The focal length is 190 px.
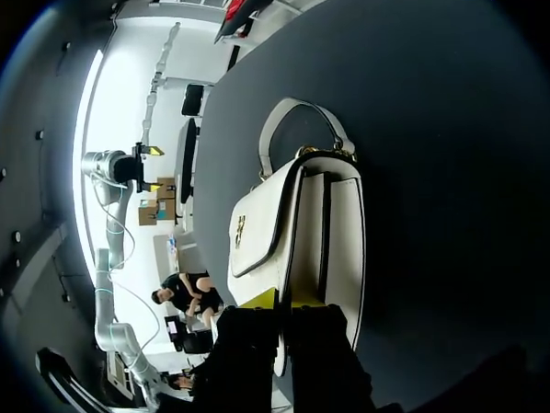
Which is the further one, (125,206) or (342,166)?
(125,206)

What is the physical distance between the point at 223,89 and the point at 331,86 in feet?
1.65

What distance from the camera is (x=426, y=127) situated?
10.3 centimetres

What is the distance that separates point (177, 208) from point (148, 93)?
165.7 cm

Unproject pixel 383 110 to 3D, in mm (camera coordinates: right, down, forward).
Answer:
(92, -84, 134)

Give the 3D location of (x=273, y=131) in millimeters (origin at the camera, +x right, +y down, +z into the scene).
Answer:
(-3, -112, 273)

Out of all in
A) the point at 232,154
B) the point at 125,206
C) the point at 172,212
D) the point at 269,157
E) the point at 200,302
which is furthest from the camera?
the point at 172,212

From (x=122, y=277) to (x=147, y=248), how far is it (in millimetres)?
821

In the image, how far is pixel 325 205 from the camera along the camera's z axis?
0.12 m

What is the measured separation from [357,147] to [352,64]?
0.317 ft

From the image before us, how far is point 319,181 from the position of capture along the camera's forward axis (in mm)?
126

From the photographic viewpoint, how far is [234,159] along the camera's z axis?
41.6 cm

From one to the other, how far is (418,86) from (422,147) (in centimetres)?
5.3

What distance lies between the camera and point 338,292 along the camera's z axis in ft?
0.40

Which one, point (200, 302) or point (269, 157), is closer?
point (269, 157)

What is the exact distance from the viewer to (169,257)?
3.02 metres

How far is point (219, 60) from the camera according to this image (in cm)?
258.1

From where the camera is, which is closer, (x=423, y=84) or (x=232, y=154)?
(x=423, y=84)

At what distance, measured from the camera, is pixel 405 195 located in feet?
0.40

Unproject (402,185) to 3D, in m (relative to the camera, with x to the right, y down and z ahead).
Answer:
(0.097, -0.017, 0.125)

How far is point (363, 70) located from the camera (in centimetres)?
14.2

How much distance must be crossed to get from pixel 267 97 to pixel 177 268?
3.26 meters

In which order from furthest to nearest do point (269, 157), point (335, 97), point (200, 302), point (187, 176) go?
point (200, 302) > point (187, 176) > point (269, 157) > point (335, 97)
